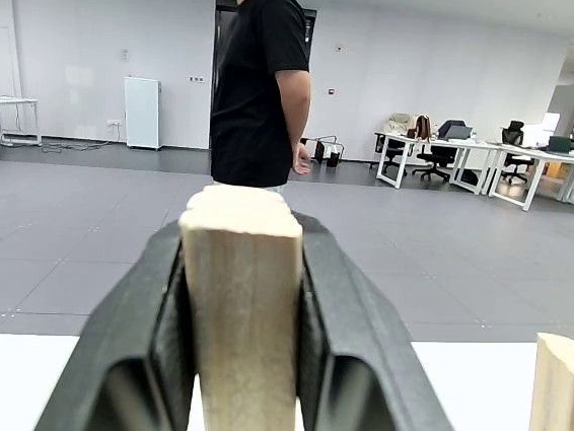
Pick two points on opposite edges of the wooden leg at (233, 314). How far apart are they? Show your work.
True size ≈ 2.2 cm
Endpoints: (193, 314), (297, 314)
Size in pixels = 297 − 193 = 104 px
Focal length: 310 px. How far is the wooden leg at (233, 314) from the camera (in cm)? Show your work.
Depth = focal length × true size / size in pixels = 310 × 2.2 / 104 = 6.6 cm
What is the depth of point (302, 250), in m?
0.069
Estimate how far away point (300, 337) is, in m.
0.066
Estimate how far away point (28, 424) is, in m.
0.305
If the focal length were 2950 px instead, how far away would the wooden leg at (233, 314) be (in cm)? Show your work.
Depth = focal length × true size / size in pixels = 2950 × 2.2 / 104 = 62.4 cm
